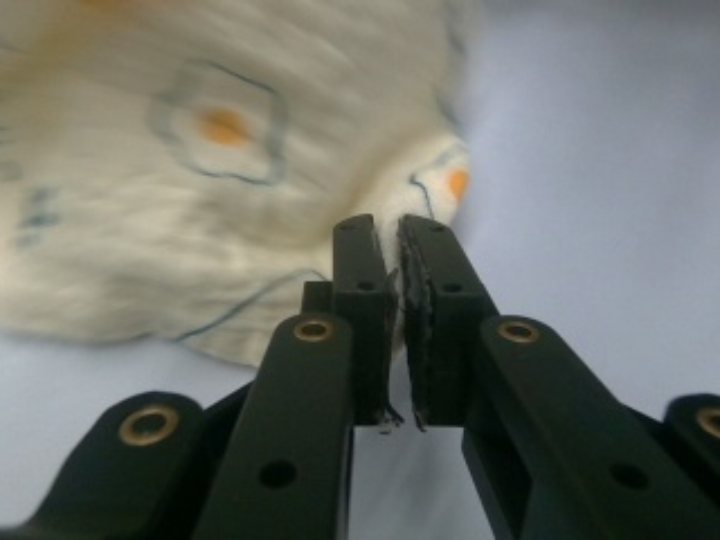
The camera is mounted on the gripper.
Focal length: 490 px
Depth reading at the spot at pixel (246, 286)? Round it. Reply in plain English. Its depth is about 13 centimeters.
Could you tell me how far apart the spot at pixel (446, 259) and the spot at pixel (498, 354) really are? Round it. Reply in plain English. Approximately 3 centimeters.
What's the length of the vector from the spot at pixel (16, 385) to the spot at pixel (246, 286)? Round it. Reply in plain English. About 6 centimeters, straight-line.
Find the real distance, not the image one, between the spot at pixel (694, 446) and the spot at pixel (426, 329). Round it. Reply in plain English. Approximately 4 centimeters.
